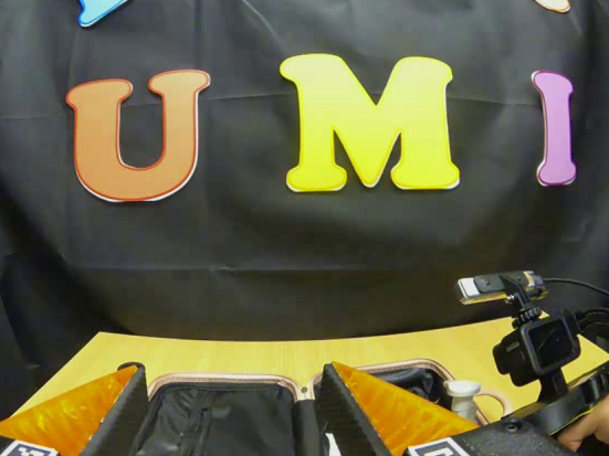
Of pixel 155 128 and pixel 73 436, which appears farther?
pixel 155 128

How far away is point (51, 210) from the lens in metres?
0.582

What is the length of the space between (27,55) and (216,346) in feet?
2.758

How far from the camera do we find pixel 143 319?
65.8 cm

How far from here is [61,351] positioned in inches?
25.57

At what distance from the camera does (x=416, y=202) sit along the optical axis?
654mm

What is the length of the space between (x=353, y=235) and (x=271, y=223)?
0.511 feet

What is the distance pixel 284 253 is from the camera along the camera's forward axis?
0.657 m

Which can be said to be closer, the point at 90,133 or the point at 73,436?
the point at 73,436

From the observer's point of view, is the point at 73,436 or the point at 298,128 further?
the point at 298,128

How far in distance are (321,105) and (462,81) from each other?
324 millimetres

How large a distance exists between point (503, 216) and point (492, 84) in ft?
1.071

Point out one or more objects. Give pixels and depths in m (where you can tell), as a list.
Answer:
- white bottle [464, 398]
- suitcase [216, 454]: 0.315 m

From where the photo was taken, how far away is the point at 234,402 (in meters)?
0.412

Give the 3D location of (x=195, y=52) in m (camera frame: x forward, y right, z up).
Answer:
(0.580, -0.199, 0.393)

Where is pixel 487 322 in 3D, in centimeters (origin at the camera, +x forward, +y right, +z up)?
(71.3, 43.8, -24.7)

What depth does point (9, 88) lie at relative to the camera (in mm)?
492

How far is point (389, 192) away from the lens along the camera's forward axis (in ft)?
2.120
